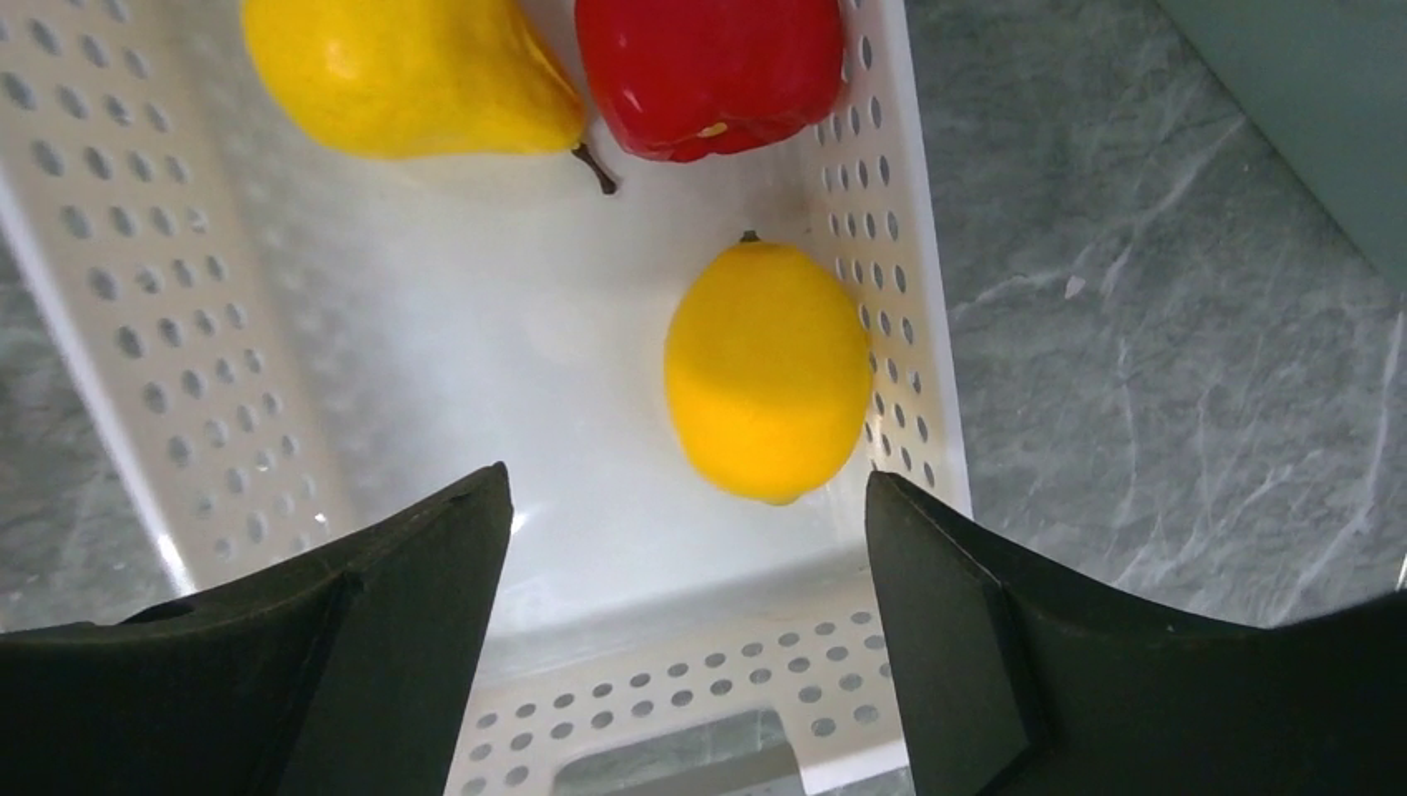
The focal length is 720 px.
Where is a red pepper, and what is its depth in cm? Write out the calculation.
Pixel: (710, 70)
Edges: (589, 81), (840, 81)
Apparent span = 840 - 589 = 251 px
Physical span ≈ 6.6 cm
Distance from the camera = focal length · physical span / apparent span = 720 · 6.6 / 251 = 18.9 cm
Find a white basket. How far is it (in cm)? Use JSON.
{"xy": [349, 327], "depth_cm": 24.9}
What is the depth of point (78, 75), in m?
0.18
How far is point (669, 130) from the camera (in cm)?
18.8
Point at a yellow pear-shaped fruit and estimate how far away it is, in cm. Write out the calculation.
Pixel: (407, 78)
Edges: (262, 79), (568, 79)
Apparent span = 568 - 262 = 306 px
Physical span ≈ 8.1 cm
Distance from the camera = focal length · physical span / apparent span = 720 · 8.1 / 306 = 19.1 cm
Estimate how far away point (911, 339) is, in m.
0.21
